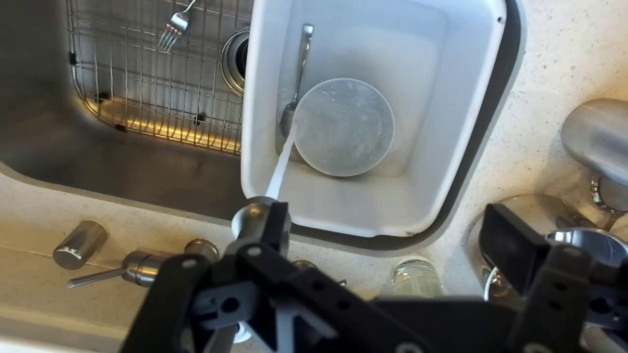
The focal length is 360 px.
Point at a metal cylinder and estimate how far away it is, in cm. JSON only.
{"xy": [84, 241], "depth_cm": 51.1}
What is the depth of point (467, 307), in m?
0.094
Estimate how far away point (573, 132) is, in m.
0.426
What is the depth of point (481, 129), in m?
0.481
